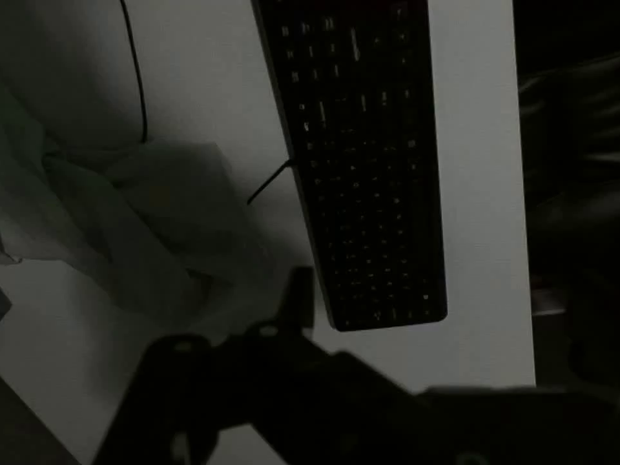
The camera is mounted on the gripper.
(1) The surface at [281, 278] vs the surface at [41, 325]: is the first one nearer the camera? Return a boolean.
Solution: true
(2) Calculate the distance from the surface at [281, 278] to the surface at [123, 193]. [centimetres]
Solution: 19.7 centimeters
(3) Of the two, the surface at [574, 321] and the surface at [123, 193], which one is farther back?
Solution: the surface at [123, 193]
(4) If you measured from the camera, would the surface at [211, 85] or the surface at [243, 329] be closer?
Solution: the surface at [211, 85]
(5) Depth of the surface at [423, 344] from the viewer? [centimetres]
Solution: 59.8 centimeters
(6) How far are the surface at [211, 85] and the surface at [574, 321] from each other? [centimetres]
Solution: 39.5 centimeters
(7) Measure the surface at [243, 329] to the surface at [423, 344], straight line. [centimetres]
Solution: 24.0 centimeters
